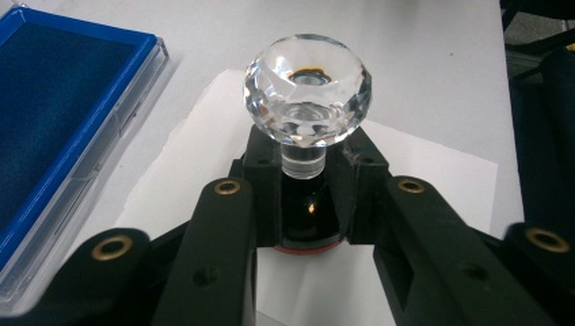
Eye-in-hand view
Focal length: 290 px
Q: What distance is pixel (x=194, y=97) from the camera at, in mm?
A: 157
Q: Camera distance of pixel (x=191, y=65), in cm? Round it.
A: 17
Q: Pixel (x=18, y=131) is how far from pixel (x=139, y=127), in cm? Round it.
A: 5
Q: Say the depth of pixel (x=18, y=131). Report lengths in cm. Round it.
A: 13
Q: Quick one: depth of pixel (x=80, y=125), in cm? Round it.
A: 13
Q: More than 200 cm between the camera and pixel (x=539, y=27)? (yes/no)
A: No
